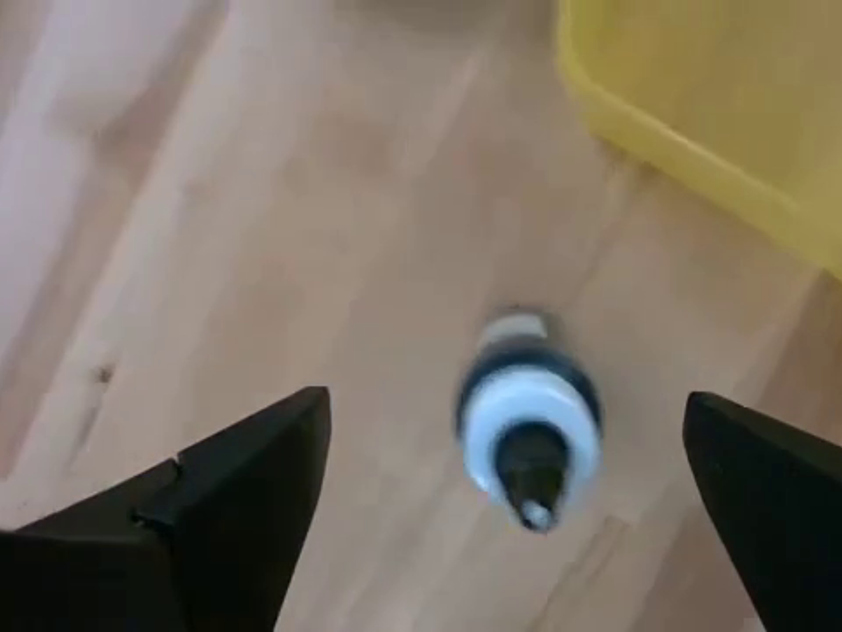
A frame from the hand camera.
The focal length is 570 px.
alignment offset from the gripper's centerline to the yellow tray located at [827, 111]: right: 10.6 cm; up: 5.7 cm
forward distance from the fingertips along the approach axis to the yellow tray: 9.9 cm
